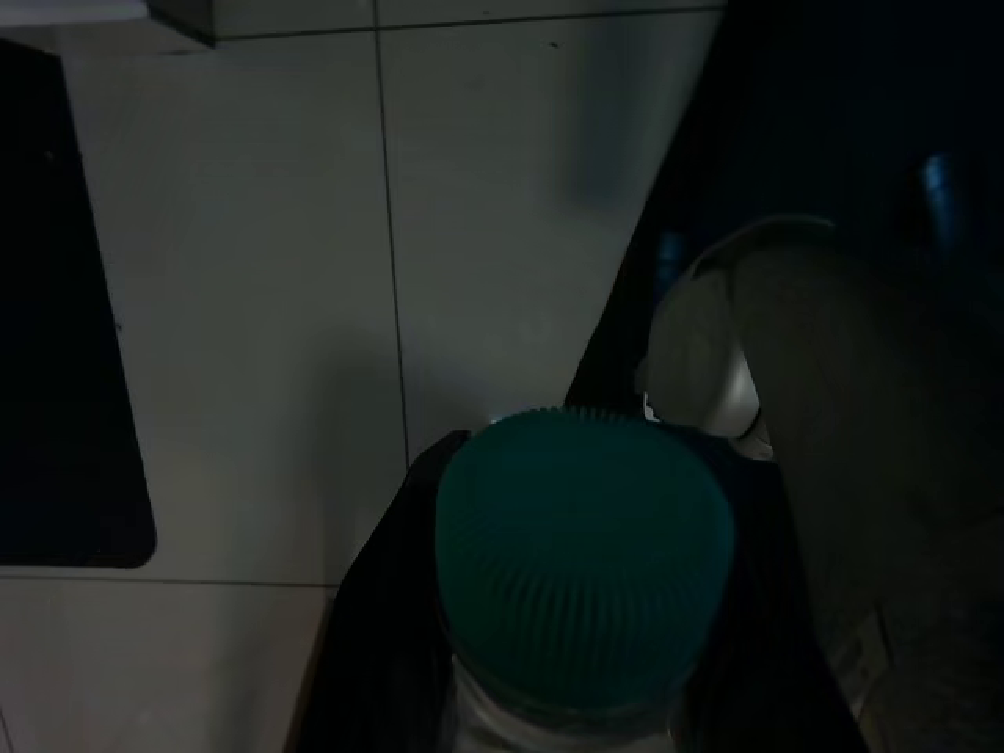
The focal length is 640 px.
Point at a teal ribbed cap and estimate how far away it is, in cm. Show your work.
Pixel: (584, 526)
Endpoints: (559, 706), (600, 417)
Size in pixels = √((600 − 559)² + (706 − 417)²) = 292 px
True size ≈ 3.1 cm
Depth = focal length × true size ÷ size in pixels = 640 × 3.1 ÷ 292 = 6.8 cm
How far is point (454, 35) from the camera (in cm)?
56.9
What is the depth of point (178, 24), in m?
0.529
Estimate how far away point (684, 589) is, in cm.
6.2
